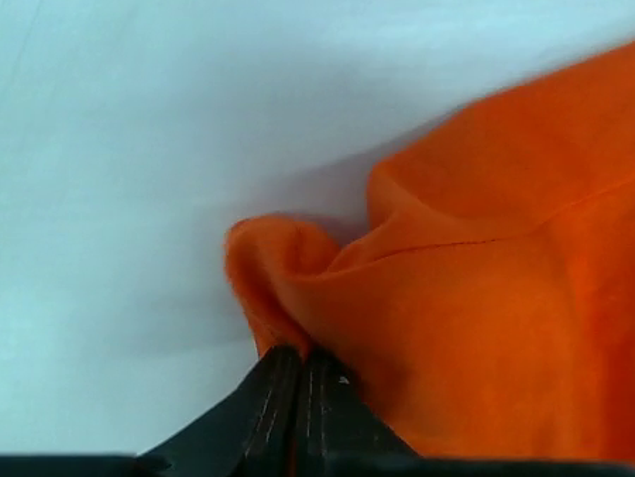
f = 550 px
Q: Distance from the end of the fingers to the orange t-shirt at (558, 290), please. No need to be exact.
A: Roughly 71 millimetres.
